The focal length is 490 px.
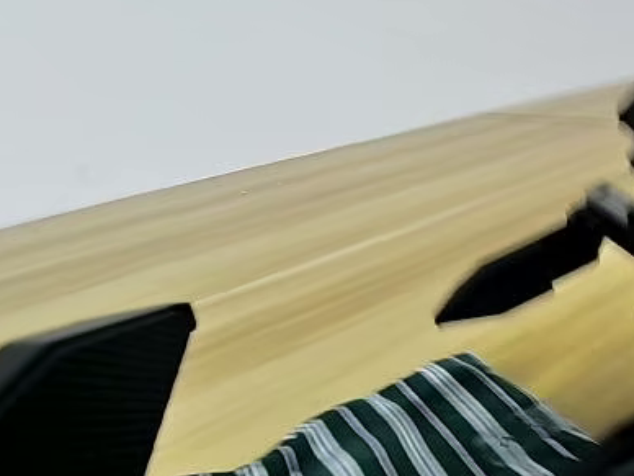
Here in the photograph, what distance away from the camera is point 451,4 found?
819 millimetres

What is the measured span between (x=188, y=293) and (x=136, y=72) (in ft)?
1.221

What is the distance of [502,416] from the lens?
0.245 m

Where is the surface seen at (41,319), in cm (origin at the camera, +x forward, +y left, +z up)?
(43.4, 21.8, -6.8)

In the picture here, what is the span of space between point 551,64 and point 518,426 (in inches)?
33.91

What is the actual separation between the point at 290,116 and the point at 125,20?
0.229 metres

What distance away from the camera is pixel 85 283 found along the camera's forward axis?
48.8 centimetres

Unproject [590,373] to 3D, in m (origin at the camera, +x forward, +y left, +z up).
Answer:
(0.265, -0.161, -0.079)

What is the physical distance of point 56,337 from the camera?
0.066 m

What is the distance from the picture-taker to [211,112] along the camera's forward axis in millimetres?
736

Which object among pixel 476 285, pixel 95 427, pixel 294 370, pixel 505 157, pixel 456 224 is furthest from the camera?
pixel 505 157

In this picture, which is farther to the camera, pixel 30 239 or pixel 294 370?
pixel 30 239

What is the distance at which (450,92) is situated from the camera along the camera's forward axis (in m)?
0.861

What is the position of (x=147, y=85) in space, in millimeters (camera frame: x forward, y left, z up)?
(698, 208, 189)

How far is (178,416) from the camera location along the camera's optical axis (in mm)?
295

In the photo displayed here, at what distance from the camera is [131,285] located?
47.0 centimetres

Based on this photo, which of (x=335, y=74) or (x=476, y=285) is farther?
(x=335, y=74)

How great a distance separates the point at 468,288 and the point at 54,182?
62.0 cm

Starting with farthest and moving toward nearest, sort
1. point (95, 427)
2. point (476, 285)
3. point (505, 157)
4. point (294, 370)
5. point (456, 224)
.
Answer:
point (505, 157)
point (456, 224)
point (294, 370)
point (476, 285)
point (95, 427)

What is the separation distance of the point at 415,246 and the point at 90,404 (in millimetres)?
410

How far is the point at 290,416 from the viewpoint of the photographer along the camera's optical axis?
276mm

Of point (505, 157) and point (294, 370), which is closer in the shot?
point (294, 370)

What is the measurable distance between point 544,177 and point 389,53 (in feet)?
1.158
